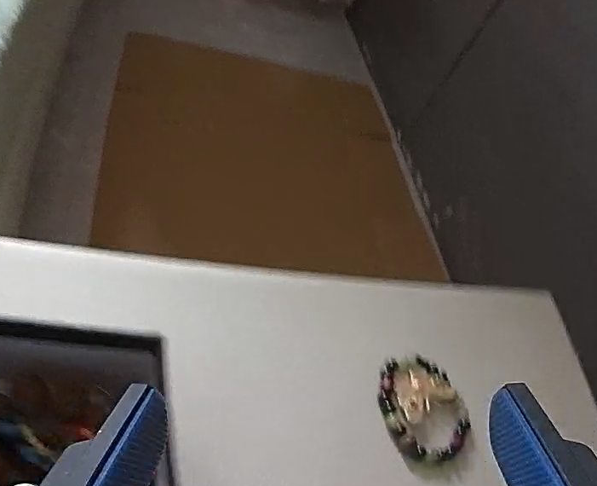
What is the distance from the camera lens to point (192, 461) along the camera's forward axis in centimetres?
22.5

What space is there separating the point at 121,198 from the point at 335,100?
2.153 feet

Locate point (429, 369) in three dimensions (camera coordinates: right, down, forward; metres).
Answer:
(0.079, 0.077, 0.306)

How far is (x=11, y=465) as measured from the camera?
0.166 meters

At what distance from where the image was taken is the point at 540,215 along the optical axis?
0.845 m

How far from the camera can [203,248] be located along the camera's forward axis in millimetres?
872

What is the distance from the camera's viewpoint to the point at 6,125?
1.429 ft

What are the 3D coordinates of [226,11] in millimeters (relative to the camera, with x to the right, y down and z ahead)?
(-211, -663, 1399)

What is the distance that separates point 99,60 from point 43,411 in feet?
3.470

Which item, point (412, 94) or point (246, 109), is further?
point (412, 94)

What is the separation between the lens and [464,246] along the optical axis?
1025mm

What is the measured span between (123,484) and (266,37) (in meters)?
1.433

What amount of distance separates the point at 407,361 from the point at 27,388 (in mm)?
211

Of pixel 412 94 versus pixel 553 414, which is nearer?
pixel 553 414

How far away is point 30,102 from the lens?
0.551 metres

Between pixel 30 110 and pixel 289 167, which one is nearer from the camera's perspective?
pixel 30 110

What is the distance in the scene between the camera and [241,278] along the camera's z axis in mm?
302

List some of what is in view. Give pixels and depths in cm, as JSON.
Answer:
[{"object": "gold charm", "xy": [416, 390], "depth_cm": 29.3}, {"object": "black box", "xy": [40, 340], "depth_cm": 18.3}]
